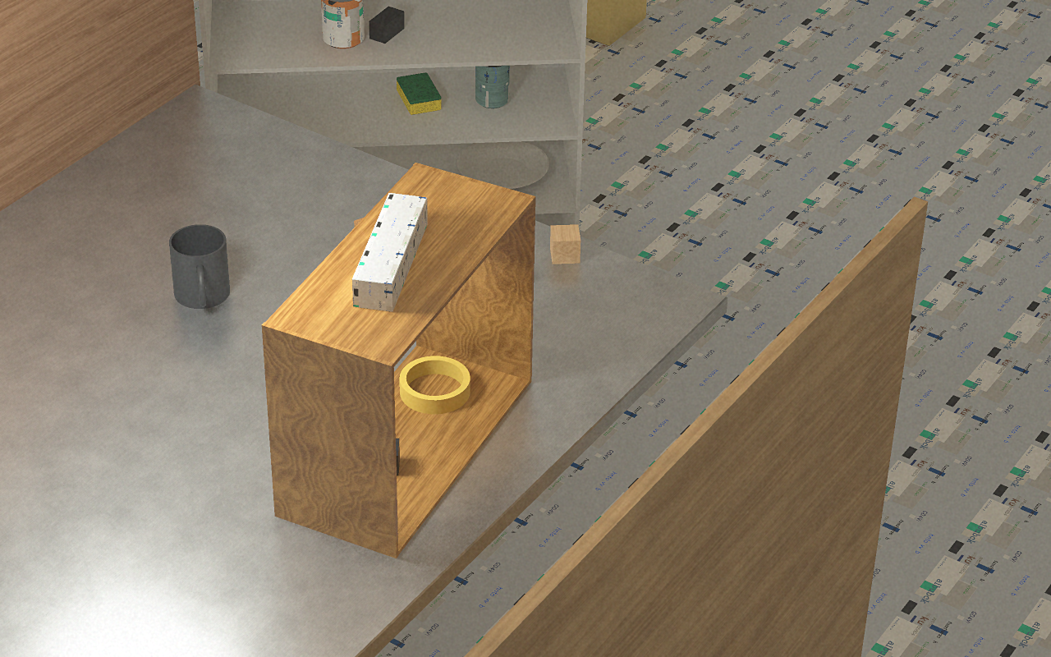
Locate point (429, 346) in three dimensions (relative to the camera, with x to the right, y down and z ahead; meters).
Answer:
(-0.132, 0.025, 3.145)

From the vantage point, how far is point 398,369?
3111mm

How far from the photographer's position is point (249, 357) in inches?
123.47

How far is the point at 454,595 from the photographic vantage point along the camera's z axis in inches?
146.10

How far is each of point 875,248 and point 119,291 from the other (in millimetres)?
1071

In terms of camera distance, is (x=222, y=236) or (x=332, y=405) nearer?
(x=332, y=405)

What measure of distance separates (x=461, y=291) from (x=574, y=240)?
29.3 centimetres

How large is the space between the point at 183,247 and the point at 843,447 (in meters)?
0.959

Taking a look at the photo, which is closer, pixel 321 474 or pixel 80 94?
pixel 321 474

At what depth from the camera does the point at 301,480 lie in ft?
9.264

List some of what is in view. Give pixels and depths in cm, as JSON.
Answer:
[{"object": "block", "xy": [565, 244], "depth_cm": 329.9}, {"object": "box", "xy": [390, 252], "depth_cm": 274.9}]

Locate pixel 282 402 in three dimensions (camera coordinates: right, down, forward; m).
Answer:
(-0.291, 0.089, 2.760)

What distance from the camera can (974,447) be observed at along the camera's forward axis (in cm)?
402.3

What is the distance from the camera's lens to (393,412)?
8.819 ft

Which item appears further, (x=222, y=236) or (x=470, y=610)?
(x=470, y=610)

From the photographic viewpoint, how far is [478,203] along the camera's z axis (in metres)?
2.907

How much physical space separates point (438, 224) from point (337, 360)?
0.277 meters

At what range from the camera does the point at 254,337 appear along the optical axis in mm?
3171
